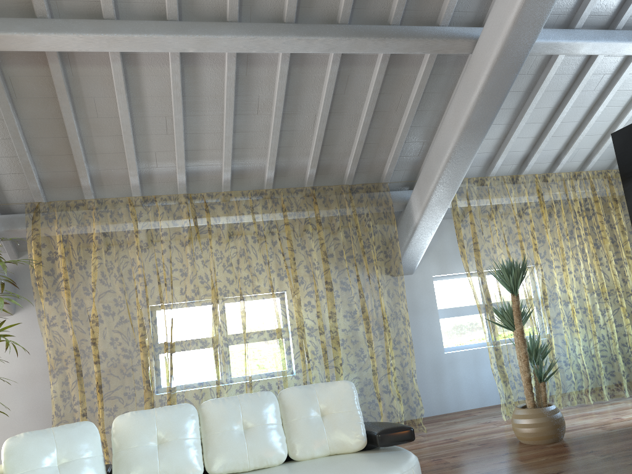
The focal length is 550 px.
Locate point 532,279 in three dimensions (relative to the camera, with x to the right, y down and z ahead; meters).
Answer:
(4.83, 0.94, 12.21)

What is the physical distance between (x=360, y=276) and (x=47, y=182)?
710 centimetres

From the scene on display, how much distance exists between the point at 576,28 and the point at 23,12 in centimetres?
439

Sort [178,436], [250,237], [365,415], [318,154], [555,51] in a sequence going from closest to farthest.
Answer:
1. [178,436]
2. [555,51]
3. [318,154]
4. [365,415]
5. [250,237]

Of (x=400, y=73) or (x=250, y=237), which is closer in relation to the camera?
(x=400, y=73)

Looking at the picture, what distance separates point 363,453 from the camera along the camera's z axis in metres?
3.19

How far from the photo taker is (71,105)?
434cm

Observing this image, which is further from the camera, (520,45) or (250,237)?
(250,237)

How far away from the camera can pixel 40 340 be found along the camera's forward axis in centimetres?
552

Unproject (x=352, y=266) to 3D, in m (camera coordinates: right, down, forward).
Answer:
(0.77, 0.61, 11.40)

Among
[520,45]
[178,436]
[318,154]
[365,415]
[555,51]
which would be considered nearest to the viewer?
[178,436]

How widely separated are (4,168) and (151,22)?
1.99m

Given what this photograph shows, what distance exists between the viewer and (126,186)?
521 centimetres

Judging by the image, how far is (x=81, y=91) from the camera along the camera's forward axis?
169 inches

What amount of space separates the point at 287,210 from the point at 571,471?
8200 mm

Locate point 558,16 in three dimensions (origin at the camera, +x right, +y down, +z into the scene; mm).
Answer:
(2078, -1893, 4696)

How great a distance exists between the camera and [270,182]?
5.50m

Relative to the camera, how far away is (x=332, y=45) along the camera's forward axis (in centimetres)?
414

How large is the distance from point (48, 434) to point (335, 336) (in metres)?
12.1

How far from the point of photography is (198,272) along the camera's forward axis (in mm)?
11115

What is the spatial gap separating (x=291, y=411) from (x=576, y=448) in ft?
7.85

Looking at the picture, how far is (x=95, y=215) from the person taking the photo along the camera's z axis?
10912 mm

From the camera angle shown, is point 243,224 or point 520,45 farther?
point 243,224
